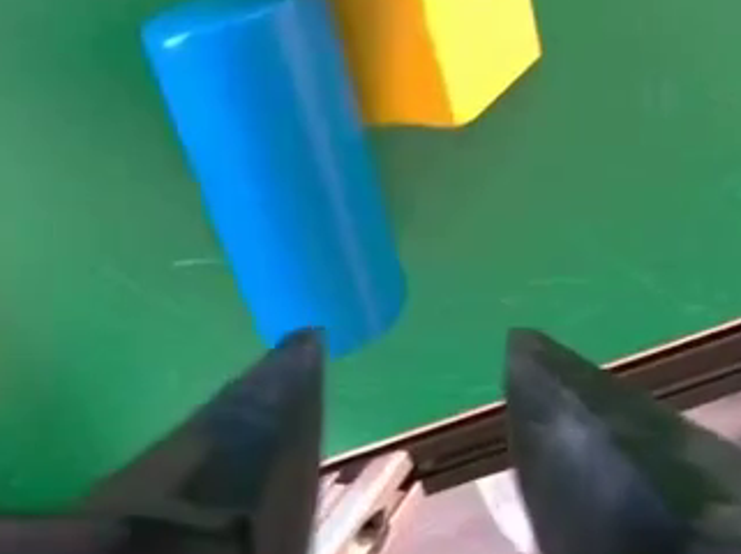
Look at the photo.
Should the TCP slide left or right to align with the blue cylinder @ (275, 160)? Left
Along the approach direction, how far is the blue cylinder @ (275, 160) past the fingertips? 1.8cm
